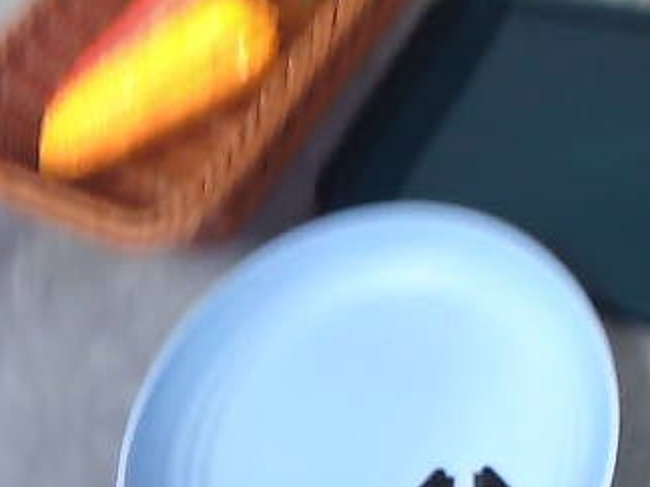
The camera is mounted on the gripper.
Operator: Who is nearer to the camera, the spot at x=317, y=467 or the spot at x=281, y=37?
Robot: The spot at x=317, y=467.
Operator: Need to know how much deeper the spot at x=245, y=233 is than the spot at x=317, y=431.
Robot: 0.075m.
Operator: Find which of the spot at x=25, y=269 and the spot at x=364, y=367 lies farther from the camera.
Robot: The spot at x=25, y=269.
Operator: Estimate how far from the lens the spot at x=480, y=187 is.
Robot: 0.399m.
